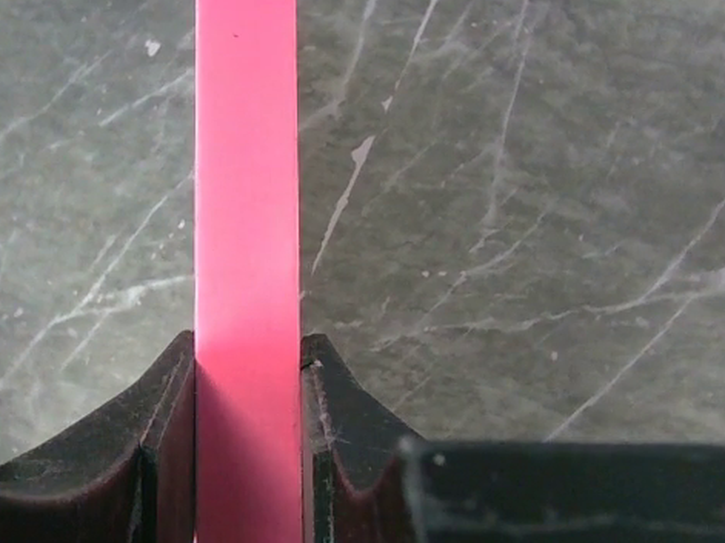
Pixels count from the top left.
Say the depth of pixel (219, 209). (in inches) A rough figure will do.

5 in

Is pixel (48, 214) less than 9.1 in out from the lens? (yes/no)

No

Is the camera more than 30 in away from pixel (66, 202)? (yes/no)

No

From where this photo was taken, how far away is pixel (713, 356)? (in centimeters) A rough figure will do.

42 cm

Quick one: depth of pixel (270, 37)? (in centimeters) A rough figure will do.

13 cm

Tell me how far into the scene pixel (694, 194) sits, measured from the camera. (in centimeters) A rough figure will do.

43 cm

